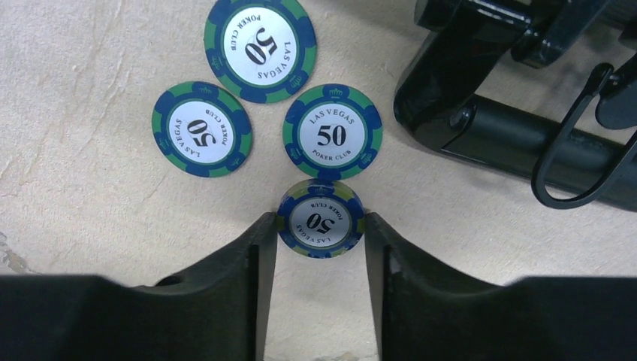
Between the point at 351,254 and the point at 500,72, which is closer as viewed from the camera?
the point at 500,72

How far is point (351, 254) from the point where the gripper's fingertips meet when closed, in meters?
0.027

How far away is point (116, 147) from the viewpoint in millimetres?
137

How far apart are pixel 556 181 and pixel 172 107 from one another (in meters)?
0.145

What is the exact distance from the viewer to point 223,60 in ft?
0.385

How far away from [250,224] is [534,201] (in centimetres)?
13.1

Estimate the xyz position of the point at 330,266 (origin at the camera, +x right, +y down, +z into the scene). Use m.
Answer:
(0.003, 0.041, 0.166)

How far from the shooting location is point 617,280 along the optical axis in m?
0.034

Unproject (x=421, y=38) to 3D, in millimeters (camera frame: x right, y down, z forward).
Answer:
(35, -52, 115)

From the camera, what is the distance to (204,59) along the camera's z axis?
12.0cm

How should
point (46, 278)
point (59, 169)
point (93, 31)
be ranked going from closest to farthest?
point (46, 278) → point (93, 31) → point (59, 169)

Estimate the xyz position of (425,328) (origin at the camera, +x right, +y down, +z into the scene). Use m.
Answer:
(0.019, 0.027, 0.062)

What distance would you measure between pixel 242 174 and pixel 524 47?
0.110 meters

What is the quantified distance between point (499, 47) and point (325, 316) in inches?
6.14

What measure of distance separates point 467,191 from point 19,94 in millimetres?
189

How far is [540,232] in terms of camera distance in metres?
0.154

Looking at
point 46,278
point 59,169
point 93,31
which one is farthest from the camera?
point 59,169

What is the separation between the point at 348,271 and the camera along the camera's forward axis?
0.550ft

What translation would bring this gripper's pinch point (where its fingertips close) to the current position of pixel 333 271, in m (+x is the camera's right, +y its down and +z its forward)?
(0.006, 0.029, 0.018)

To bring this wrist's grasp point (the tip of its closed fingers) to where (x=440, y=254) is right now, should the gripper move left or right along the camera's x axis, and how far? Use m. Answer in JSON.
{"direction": "right", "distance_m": 0.059}

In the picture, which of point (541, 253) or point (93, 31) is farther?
point (541, 253)

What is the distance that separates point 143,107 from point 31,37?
0.141ft

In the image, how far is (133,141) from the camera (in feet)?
0.446

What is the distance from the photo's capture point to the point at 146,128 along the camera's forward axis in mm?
133

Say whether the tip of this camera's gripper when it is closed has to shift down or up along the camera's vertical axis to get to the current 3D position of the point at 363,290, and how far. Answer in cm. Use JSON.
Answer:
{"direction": "down", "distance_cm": 4.1}

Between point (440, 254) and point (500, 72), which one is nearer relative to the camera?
point (500, 72)

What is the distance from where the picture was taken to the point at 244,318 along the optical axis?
87 millimetres
